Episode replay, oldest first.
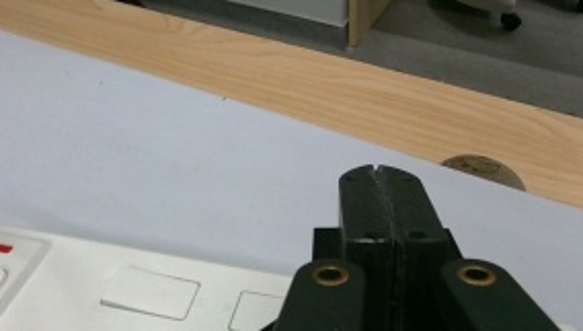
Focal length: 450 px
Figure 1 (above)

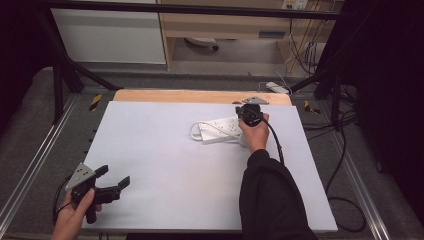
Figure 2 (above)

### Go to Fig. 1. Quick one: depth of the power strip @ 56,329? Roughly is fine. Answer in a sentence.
It's about 0.14 metres away.

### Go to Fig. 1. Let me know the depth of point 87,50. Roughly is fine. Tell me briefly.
Depth: 0.35 metres.

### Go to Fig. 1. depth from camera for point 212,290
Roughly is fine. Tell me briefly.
Maybe 0.15 metres.

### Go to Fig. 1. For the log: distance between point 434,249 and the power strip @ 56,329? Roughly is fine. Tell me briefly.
Estimated: 0.12 metres.

